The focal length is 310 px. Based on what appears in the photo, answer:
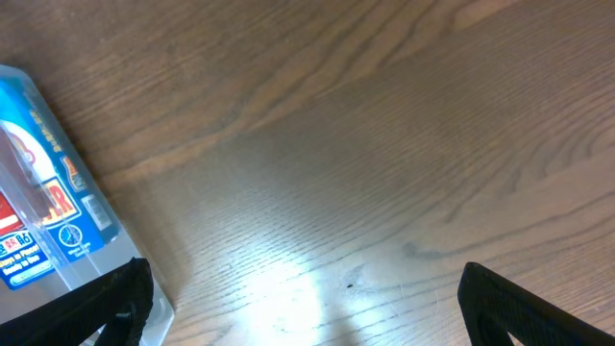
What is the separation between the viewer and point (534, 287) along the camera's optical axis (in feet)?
1.183

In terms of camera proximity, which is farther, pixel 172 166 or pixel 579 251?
pixel 579 251

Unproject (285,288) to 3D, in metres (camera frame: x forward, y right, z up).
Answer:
(0.343, -0.021, -0.129)

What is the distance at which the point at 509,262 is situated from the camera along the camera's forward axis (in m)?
0.352

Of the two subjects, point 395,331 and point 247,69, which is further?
point 395,331

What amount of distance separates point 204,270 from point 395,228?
211 mm

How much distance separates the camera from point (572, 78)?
1.033 feet

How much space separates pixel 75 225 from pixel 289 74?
0.795ft

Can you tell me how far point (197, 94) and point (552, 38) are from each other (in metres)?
0.353

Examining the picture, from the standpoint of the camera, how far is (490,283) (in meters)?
0.080

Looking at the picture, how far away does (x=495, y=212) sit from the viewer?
339 millimetres

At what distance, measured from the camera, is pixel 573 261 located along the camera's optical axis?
356 millimetres

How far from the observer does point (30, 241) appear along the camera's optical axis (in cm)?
28.2

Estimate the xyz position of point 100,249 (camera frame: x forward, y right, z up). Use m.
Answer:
(0.291, -0.192, -0.073)

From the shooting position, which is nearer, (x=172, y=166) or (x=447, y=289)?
(x=172, y=166)

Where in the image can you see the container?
(104, 252)

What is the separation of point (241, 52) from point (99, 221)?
207mm

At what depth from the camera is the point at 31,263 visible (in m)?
0.287
